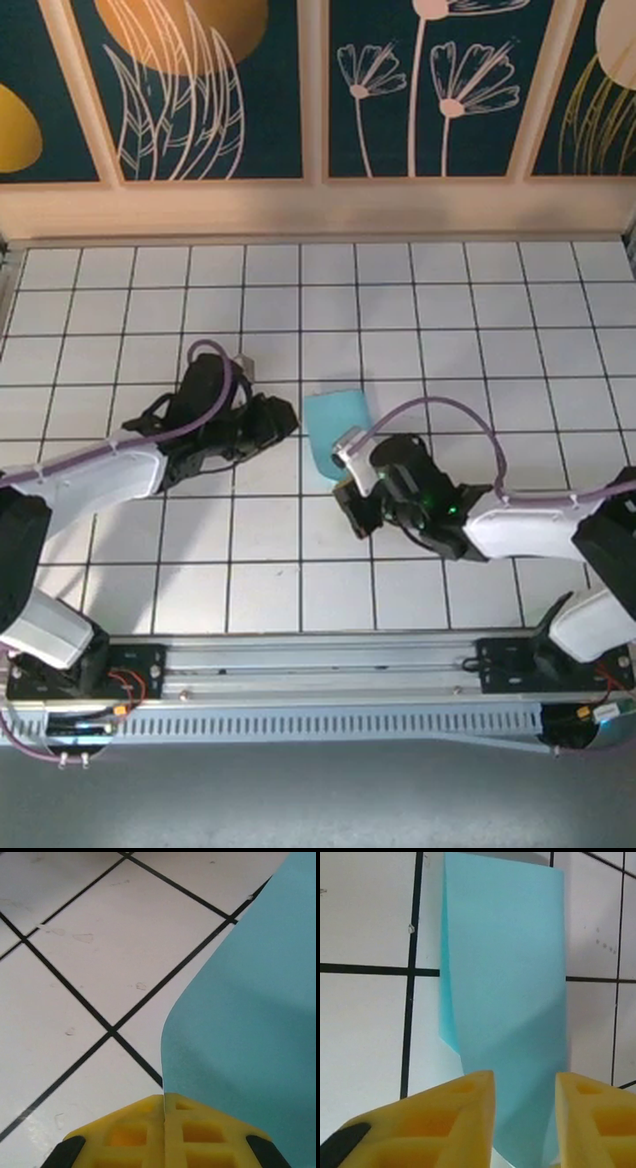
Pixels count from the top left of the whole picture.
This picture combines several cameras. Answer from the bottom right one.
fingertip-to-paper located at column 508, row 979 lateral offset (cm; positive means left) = 0.9
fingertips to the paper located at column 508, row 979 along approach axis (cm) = 11.1
